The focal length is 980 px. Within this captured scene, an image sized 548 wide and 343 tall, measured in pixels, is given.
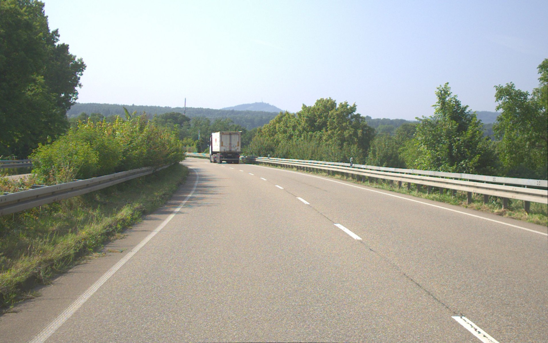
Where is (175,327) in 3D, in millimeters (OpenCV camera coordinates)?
(-847, 1390, 8599)

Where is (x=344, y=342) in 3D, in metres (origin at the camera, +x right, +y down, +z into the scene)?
(0.59, 1.41, 7.98)

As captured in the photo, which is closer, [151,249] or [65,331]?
[65,331]

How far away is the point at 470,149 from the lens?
43627 millimetres

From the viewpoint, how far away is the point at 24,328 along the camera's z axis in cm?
852

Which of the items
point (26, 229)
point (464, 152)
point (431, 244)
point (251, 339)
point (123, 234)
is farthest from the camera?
point (464, 152)

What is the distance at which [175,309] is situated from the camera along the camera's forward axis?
9548 mm

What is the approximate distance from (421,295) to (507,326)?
1.86 metres

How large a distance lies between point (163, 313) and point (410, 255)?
6.04 m

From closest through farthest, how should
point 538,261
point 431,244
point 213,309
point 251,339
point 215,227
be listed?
point 251,339 → point 213,309 → point 538,261 → point 431,244 → point 215,227

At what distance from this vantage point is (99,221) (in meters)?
17.4

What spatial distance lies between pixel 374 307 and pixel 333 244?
631cm

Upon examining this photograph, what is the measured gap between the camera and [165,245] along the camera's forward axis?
1581cm

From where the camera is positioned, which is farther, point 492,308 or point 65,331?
point 492,308

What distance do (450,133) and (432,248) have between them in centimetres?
2966

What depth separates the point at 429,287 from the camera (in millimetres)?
11127

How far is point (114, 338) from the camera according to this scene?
811 cm

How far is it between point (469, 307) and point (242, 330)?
2529 millimetres

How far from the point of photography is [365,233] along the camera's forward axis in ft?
59.6

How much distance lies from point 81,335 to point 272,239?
8.96m

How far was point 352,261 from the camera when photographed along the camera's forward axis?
13534mm

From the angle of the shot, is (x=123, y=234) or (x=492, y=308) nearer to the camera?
(x=492, y=308)

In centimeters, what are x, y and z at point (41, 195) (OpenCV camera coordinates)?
(-357, 43, 1517)
